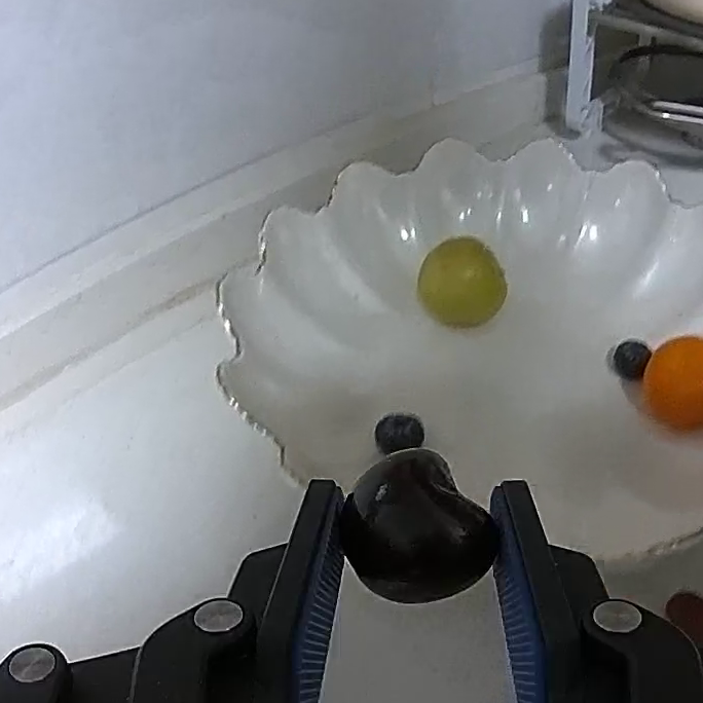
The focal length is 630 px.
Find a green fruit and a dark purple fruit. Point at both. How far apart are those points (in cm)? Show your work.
Green fruit: at (460, 276), depth: about 32.7 cm
Dark purple fruit: at (414, 537), depth: about 10.3 cm
Gap across the image: about 6.9 cm
Depth gap = 32.7 - 10.3 = 22.4 cm
Distance = sqrt(gap across the image^2 + depth gap^2) = sqrt(6.9^2 + 22.4^2) = 23.4 cm
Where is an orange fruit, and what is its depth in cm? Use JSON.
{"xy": [689, 383], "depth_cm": 27.0}
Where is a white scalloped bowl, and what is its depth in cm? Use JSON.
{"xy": [603, 258], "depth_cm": 37.0}
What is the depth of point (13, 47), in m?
0.25
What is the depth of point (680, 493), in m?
0.25
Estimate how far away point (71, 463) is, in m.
0.30
